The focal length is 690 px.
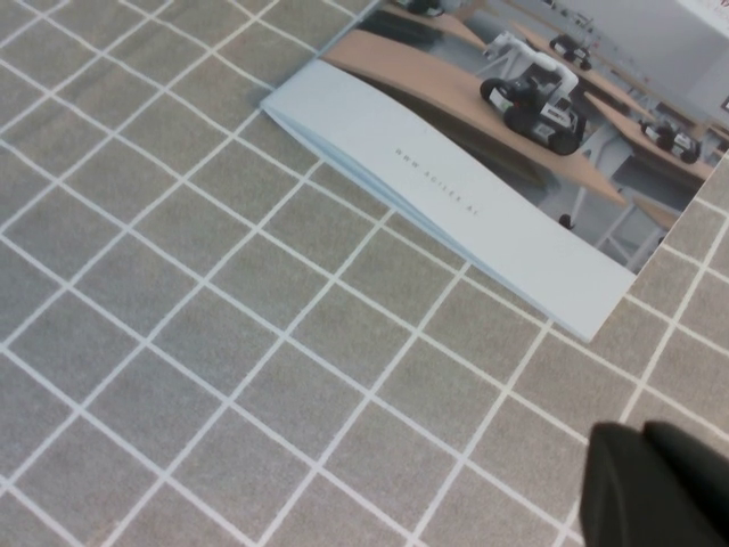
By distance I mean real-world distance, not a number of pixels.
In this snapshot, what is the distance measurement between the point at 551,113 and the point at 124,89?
232mm

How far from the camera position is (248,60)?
390 millimetres

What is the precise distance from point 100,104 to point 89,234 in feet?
0.27

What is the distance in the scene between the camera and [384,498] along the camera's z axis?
0.29 m

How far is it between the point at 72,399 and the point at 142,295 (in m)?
0.06

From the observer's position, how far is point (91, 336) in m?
0.31

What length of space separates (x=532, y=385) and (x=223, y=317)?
0.477 feet

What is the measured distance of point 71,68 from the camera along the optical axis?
382 millimetres

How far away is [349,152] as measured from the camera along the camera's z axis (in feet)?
1.18

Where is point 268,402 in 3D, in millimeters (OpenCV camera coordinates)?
(-41, 51, 305)

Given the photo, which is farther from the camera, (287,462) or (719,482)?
(287,462)

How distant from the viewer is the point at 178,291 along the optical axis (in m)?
0.33

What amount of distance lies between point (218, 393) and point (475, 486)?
11.8 centimetres

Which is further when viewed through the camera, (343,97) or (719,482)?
(343,97)

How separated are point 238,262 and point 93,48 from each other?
160 millimetres

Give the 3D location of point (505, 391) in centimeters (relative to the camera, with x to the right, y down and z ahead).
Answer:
(6.5, 4.7, 31.4)

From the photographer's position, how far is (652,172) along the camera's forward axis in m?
0.37

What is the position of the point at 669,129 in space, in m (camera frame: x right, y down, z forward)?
(0.170, -0.088, 0.386)

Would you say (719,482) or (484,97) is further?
(484,97)

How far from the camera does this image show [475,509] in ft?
0.95

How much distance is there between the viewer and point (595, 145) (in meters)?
0.38
